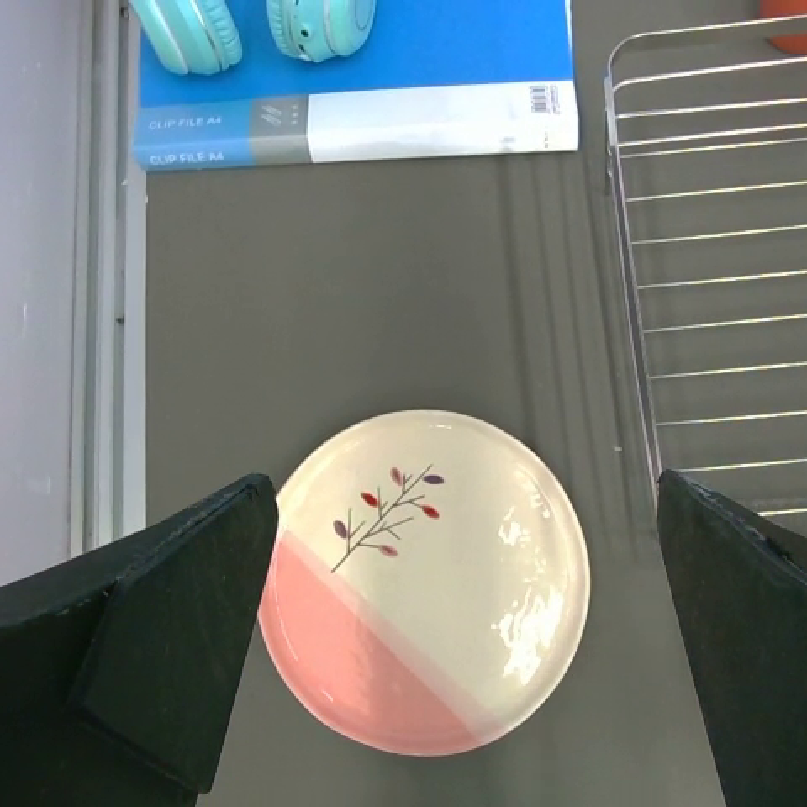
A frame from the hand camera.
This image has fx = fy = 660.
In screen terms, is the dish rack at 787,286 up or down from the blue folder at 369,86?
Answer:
Down.
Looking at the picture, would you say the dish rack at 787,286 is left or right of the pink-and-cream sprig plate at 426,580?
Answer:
Right.
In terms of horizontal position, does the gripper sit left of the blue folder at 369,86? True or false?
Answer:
False.
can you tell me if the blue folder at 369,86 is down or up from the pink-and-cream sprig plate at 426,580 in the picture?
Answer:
Up.
